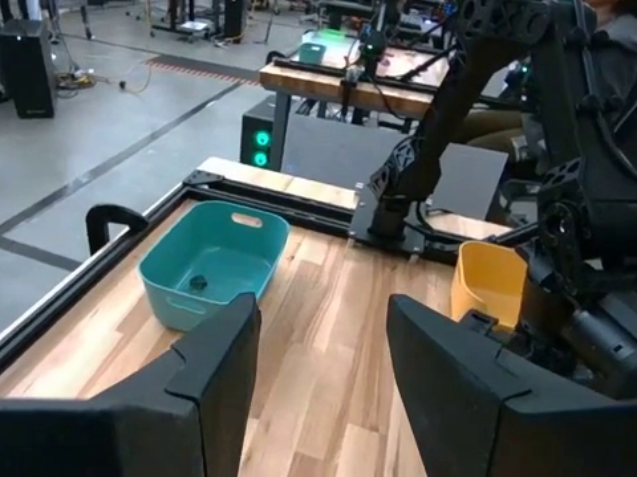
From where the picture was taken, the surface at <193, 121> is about 3.54 m away.
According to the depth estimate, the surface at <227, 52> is 5.48 m from the camera.
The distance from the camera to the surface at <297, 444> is 0.43 m.
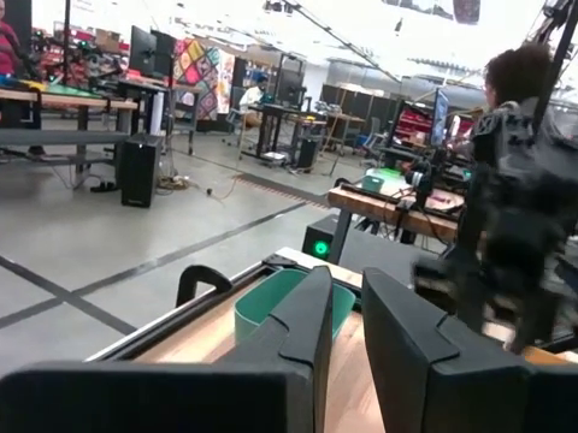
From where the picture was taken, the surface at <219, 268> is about 2.85 m away.
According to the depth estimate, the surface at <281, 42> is 5.98 m from the camera.
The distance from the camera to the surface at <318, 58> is 5.93 m.
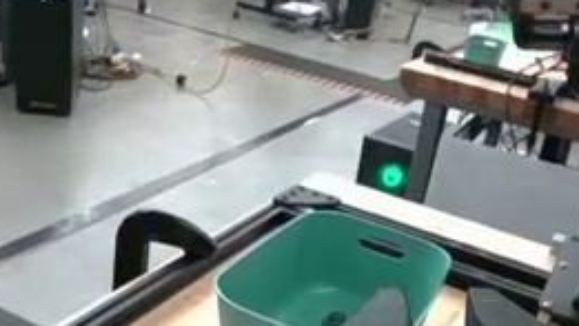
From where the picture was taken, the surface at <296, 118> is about 4.24 m away.
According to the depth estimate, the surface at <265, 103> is 4.44 m from the camera.
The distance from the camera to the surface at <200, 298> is 0.67 m.
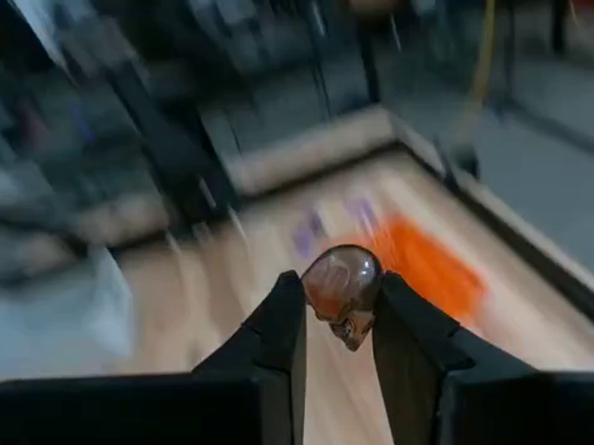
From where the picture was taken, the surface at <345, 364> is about 0.42 m away.
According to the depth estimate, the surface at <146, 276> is 0.63 m from the camera.
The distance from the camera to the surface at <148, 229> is 0.71 m.
